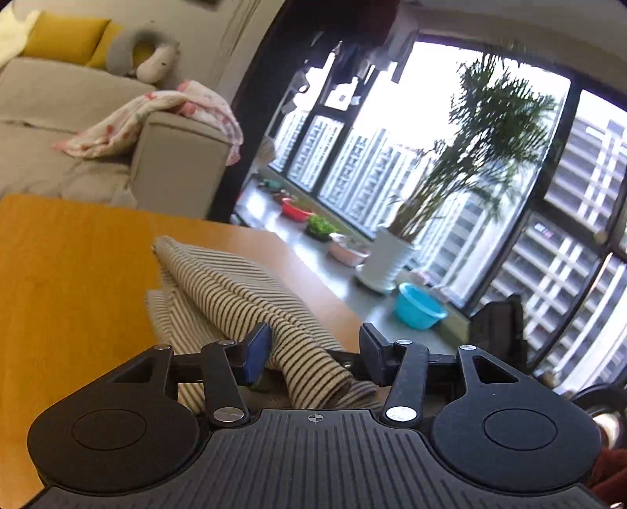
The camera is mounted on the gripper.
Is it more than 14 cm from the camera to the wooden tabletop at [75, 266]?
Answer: yes
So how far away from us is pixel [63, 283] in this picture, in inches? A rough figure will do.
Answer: Somewhere near 8 in.
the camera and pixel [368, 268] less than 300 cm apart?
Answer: yes
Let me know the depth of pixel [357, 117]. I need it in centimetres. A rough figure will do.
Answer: Depth: 273 cm.
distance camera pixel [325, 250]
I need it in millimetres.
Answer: Estimated at 2335 mm.
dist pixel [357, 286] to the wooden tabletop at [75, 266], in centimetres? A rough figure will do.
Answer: They're about 188 cm apart.
